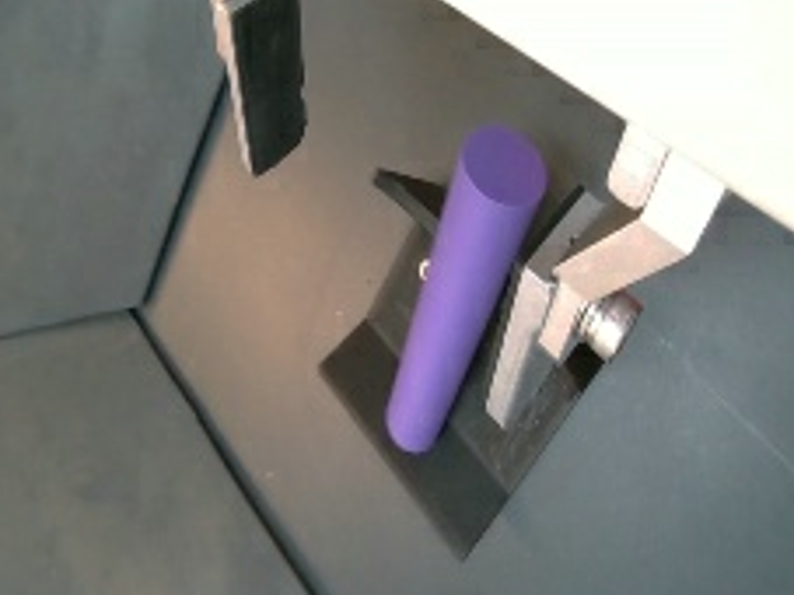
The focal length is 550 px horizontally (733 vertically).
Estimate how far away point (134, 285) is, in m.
0.453
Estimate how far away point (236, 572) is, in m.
0.398
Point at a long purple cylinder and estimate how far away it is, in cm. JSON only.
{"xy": [459, 288], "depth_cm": 22.1}
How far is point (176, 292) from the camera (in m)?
0.446
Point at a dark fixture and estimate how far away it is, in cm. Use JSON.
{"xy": [442, 488], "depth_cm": 31.1}
